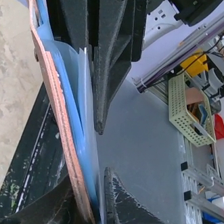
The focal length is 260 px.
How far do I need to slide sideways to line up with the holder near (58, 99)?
left: 1.0 cm
